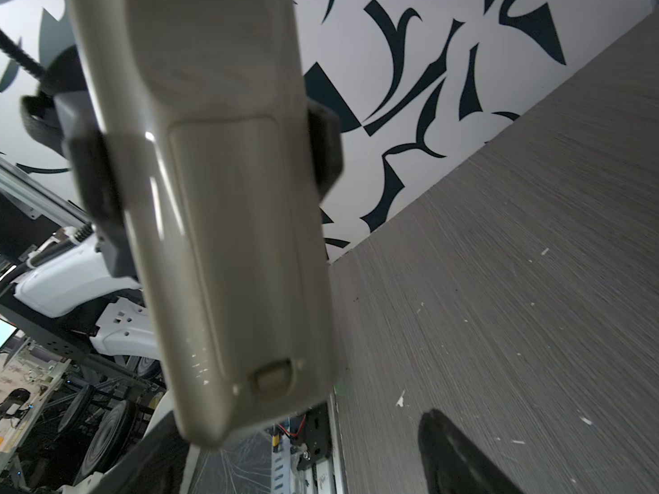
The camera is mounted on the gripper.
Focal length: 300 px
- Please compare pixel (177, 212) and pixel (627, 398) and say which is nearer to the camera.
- pixel (177, 212)
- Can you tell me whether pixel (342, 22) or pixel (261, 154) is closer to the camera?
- pixel (261, 154)
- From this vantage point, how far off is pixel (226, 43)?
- approx. 0.064 meters
